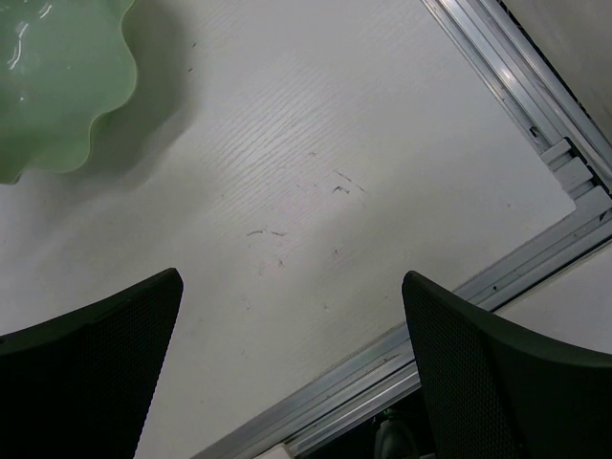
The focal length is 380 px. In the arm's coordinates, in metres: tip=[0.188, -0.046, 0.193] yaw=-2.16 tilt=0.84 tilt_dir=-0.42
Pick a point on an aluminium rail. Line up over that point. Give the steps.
Aluminium rail: pixel (499, 283)
Going straight down, the gripper lands at: (336, 240)
Gap right in the picture ≈ 0.140 m
Gap up in the picture ≈ -0.034 m
Picture right, in the arm's axes = (cos(yaw), sin(yaw)) = (cos(-2.16), sin(-2.16)) = (-0.556, -0.831)
Picture up, in the arm's axes = (-sin(yaw), cos(yaw)) = (0.831, -0.556)
Move = gap right × picture right + gap up × picture up = 0.140 × (-0.556, -0.831) + (-0.034) × (0.831, -0.556) = (-0.106, -0.097) m
New position = tip + move = (0.188, -0.046) + (-0.106, -0.097) = (0.082, -0.143) m
Distance to move = √((-0.106)² + (-0.097)²) = 0.144 m
Already lined up (within 0.02 m)? 0.144 ≥ 0.02, so no
